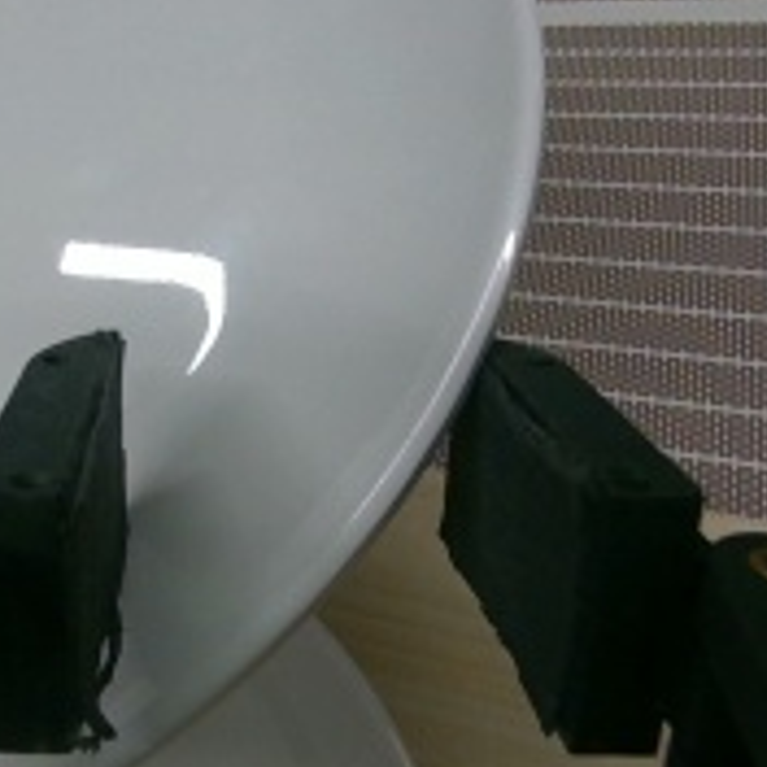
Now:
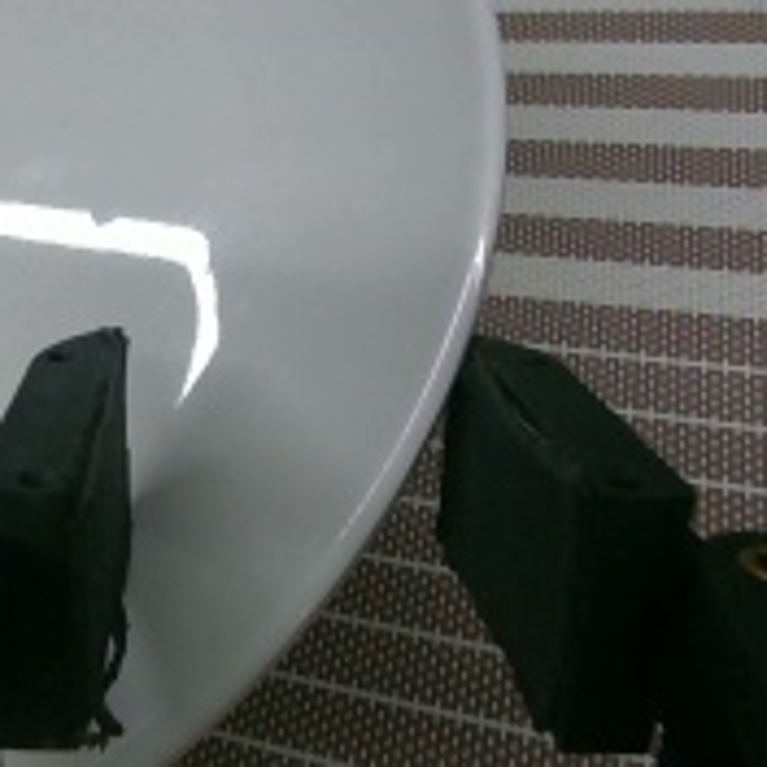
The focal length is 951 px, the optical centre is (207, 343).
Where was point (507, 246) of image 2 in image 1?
out of view
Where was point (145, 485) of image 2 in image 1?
moved
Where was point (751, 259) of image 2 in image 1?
out of view
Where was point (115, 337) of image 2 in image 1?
on the gripper
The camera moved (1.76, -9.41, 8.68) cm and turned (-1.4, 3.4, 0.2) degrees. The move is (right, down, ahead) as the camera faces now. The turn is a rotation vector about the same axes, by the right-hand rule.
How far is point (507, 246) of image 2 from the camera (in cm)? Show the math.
Match in image 1: out of view, so can't triangulate
Depth: about 21.2 cm
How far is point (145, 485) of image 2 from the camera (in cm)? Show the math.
Match in image 1: it moved, so can't triangulate
Depth: about 9.7 cm
